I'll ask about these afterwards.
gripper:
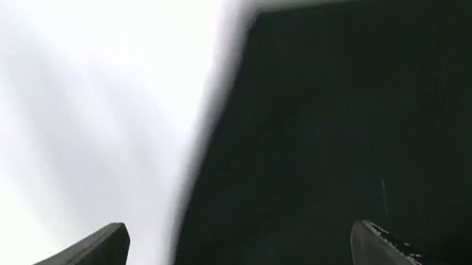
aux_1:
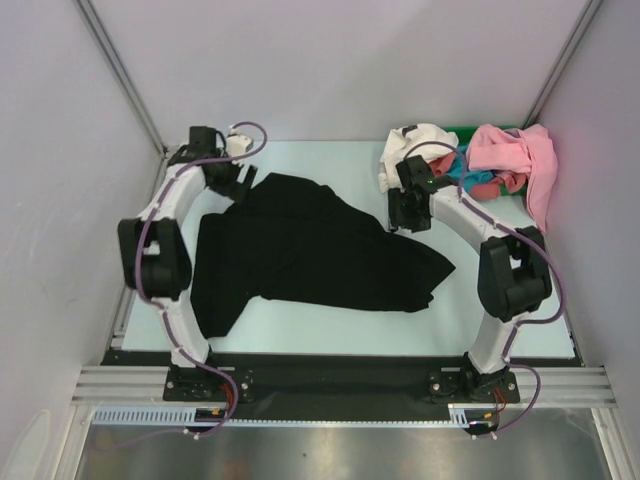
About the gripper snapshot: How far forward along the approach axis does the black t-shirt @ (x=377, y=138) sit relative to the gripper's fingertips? 83 millimeters
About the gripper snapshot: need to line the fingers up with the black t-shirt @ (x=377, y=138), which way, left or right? right
